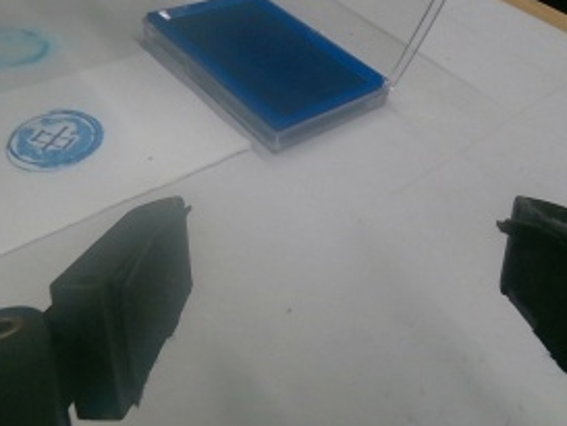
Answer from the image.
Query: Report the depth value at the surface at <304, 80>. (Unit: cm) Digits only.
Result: 25.5
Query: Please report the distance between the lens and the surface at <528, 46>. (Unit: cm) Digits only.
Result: 34.9
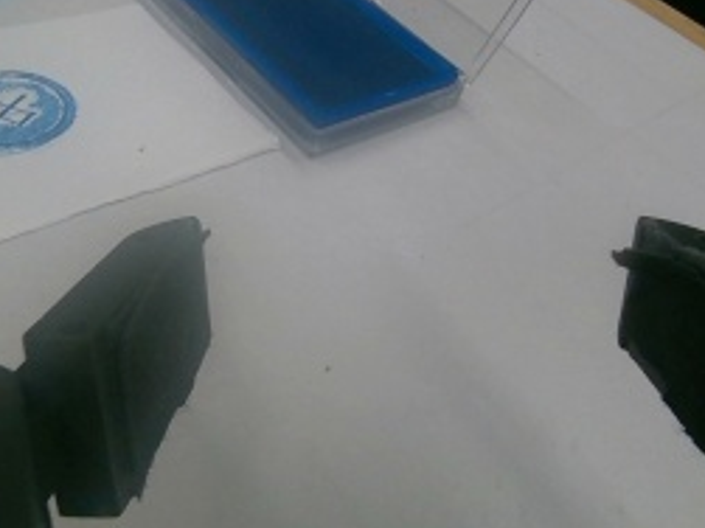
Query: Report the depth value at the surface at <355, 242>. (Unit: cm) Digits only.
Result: 20.9
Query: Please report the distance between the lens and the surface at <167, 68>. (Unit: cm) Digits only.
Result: 24.6
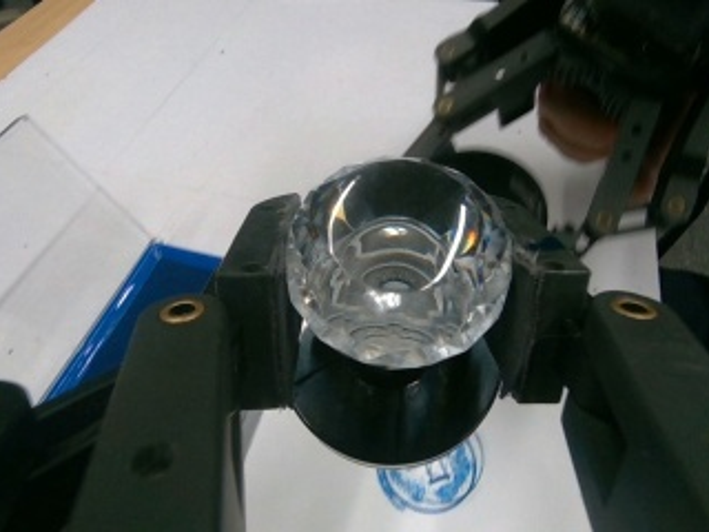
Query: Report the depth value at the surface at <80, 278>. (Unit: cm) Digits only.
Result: 27.2
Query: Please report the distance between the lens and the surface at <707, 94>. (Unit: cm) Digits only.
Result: 15.5
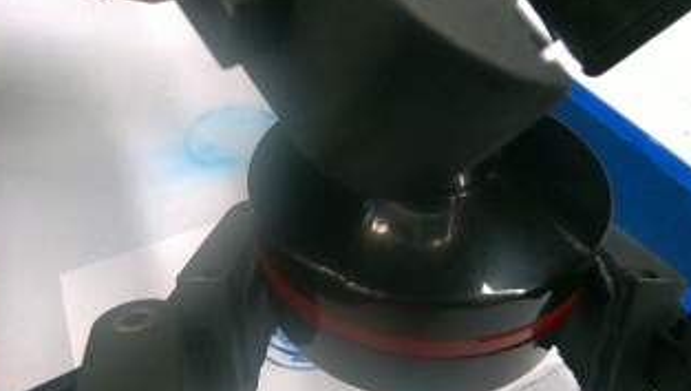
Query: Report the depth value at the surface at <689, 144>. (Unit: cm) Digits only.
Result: 23.4
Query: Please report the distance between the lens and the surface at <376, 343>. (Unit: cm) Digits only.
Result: 6.8
